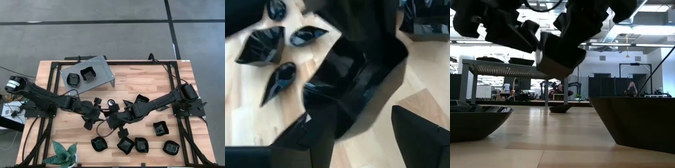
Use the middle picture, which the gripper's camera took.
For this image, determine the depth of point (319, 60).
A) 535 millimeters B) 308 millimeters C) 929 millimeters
B
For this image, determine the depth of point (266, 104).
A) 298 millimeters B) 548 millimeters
A
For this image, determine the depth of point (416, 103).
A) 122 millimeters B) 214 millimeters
B
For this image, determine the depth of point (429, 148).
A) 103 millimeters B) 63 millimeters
B
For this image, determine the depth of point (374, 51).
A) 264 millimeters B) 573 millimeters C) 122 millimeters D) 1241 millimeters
C
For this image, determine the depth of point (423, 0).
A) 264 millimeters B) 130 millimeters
A
